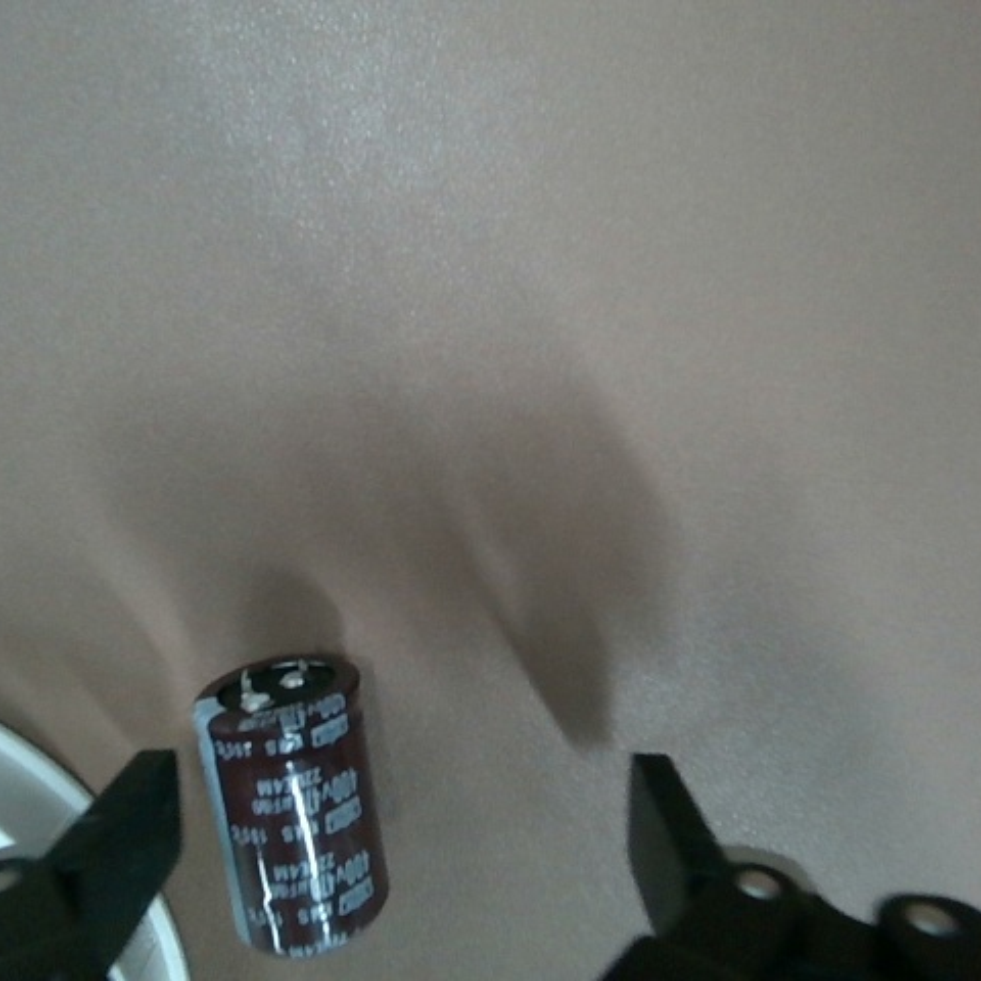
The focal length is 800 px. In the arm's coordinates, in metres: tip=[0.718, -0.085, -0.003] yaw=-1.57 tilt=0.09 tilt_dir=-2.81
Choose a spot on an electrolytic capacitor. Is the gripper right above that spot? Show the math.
Electrolytic capacitor: pixel (297, 800)
Where the gripper would land: (404, 796)
Offset right in the picture: about -0.017 m
Offset up in the picture: about 0.015 m
Picture right, in the arm's axes = (cos(yaw), sin(yaw)) = (cos(-1.57), sin(-1.57)) = (0.001, -1.000)
Picture up, in the arm's axes = (-sin(yaw), cos(yaw)) = (1.000, 0.001)
Move = offset right * picture right + offset up * picture up = -0.017 * (0.001, -1.000) + 0.015 * (1.000, 0.001) = (0.015, 0.017) m
New position = tip + move = (0.718, -0.085) + (0.015, 0.017) = (0.733, -0.068) m
Distance to move = sqrt(0.015^2 + 0.017^2) = 0.023 m
Lined up (within 0.02 m)? 0.023 >= 0.02, so no
